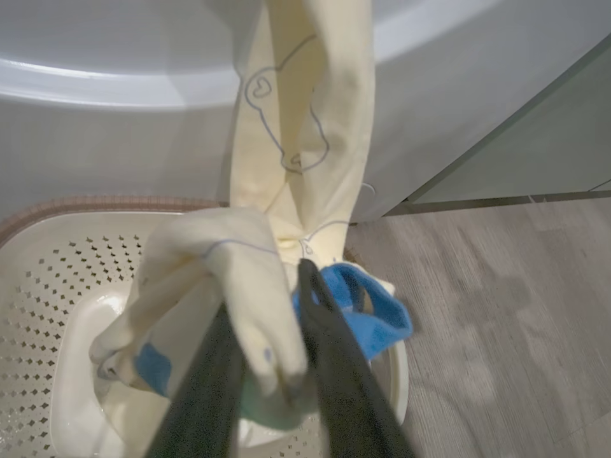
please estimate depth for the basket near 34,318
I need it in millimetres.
That's 263mm.

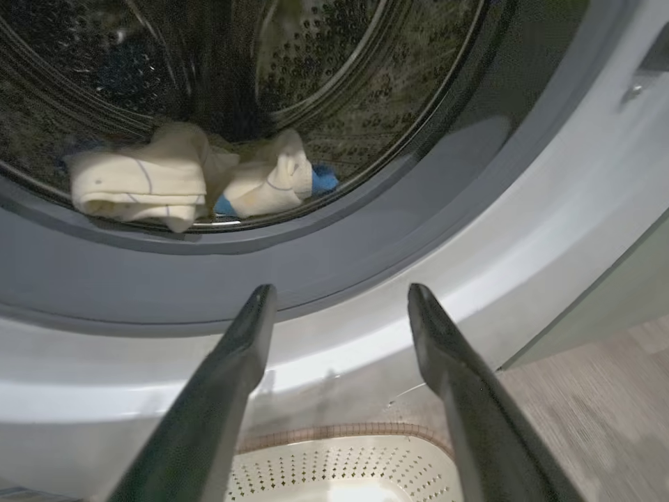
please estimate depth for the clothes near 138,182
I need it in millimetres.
That's 211mm.

